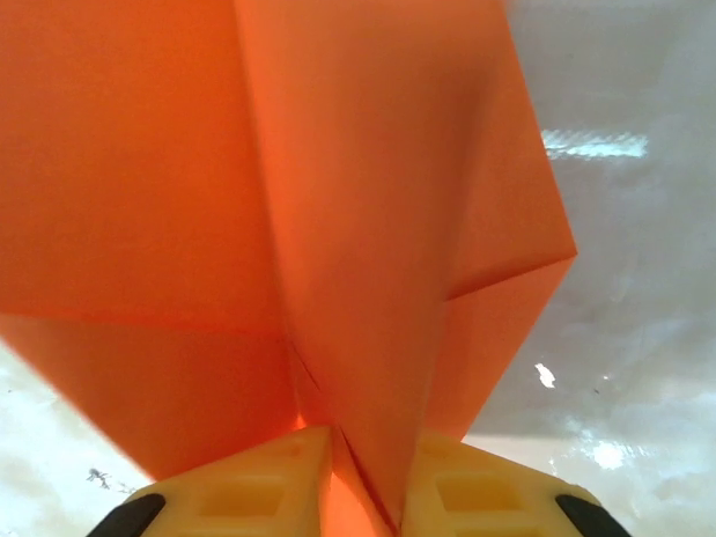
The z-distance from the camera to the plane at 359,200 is 7.6 centimetres.
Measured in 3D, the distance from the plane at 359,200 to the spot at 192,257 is 3.0 centimetres.
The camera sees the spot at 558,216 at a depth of 7.6 centimetres.
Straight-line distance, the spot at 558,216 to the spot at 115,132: 7.3 centimetres.
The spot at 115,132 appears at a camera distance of 7.2 centimetres.
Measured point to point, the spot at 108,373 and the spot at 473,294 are 6.2 centimetres apart.
